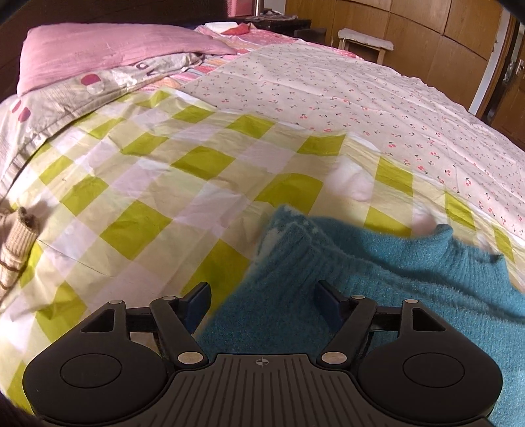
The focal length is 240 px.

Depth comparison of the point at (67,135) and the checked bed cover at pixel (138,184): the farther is the point at (67,135).
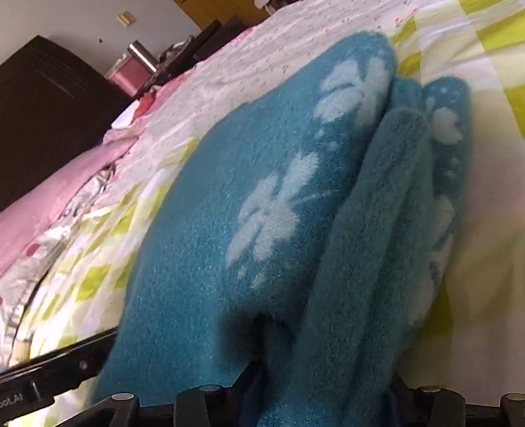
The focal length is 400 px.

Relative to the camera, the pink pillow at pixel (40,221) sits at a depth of 96.3 centimetres.
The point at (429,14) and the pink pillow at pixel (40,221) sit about 99.5 centimetres from each other.
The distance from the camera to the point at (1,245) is 94.3 centimetres.
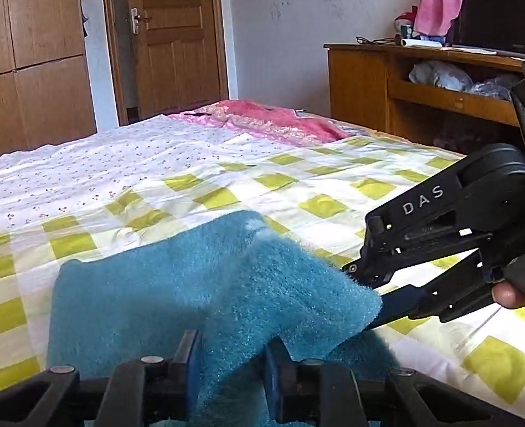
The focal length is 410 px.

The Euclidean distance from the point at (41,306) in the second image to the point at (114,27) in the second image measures 164.3 centimetres.
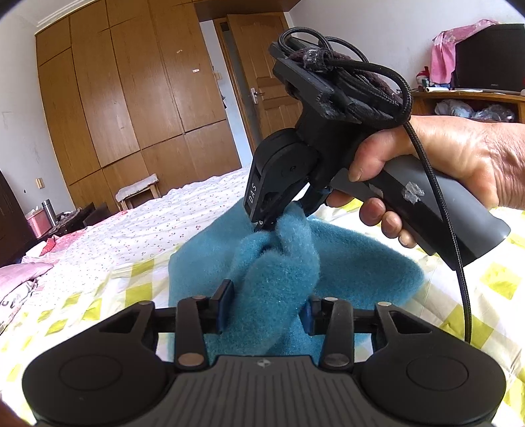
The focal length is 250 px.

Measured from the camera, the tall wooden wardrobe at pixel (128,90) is 170.6 centimetres away.
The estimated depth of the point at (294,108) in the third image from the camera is 267.7 centimetres.
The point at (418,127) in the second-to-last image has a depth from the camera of 159.0 centimetres.
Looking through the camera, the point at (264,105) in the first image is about 39.1 centimetres away.
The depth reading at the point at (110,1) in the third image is 239.6 centimetres.
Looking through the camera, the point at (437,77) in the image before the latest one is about 130.0 centimetres away.
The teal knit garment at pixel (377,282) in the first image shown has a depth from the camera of 14.2 centimetres.
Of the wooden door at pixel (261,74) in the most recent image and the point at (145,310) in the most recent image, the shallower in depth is the point at (145,310) in the most recent image.
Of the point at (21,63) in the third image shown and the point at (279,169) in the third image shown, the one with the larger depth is the point at (21,63) in the third image shown.
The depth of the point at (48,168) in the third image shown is 87.5 centimetres.
